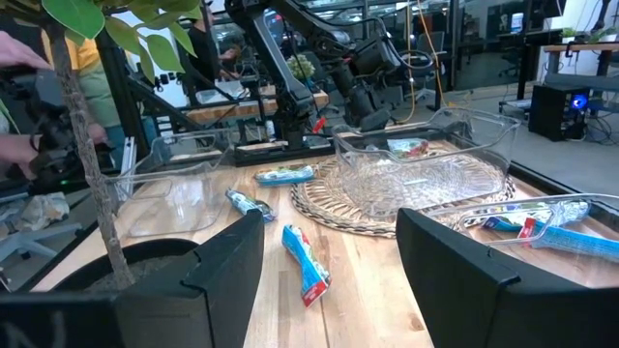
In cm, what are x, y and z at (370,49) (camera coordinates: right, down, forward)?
(11.7, -22.4, 58.1)

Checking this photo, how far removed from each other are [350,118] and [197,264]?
24.09 inches

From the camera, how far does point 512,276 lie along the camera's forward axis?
62mm

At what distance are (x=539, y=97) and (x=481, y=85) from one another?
6.529 feet

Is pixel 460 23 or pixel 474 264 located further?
pixel 460 23

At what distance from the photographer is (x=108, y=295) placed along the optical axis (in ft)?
0.12

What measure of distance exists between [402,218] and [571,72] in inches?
176.30

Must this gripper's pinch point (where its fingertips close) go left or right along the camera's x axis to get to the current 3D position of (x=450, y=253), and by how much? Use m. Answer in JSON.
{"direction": "right", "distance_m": 0.023}

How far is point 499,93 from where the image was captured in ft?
16.80

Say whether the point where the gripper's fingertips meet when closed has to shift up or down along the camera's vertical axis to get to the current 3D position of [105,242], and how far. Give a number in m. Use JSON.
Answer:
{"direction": "down", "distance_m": 0.029}

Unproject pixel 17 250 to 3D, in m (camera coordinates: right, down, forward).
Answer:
(-2.098, 0.576, 2.272)

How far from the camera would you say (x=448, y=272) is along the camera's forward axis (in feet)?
0.25

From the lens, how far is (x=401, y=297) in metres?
0.32

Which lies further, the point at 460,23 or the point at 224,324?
the point at 460,23

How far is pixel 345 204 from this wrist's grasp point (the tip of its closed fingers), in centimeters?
40.3

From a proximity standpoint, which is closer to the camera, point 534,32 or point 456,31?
point 534,32

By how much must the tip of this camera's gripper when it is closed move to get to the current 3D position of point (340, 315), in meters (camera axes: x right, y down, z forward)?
(0.022, 0.121, 0.196)

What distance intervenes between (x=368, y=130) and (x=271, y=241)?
0.28 m

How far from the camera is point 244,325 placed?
0.08 m

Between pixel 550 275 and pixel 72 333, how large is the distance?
0.268 feet

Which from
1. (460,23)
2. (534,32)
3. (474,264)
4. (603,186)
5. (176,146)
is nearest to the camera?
(474,264)

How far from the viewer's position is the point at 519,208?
39.7cm

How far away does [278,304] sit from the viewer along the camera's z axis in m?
0.33

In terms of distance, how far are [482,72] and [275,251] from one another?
5727 millimetres

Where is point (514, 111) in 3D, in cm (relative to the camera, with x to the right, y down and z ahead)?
(276.8, -80.2, 419.8)

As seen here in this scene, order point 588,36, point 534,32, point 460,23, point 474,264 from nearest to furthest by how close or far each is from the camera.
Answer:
point 474,264 < point 588,36 < point 534,32 < point 460,23

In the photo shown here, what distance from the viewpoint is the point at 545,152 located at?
9.607ft
